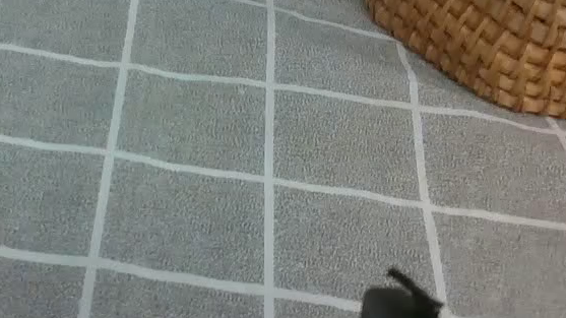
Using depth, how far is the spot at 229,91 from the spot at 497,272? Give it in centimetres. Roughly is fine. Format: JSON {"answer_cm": 10}
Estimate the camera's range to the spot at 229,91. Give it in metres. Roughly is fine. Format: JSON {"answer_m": 0.30}
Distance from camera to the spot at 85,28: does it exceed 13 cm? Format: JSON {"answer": true}
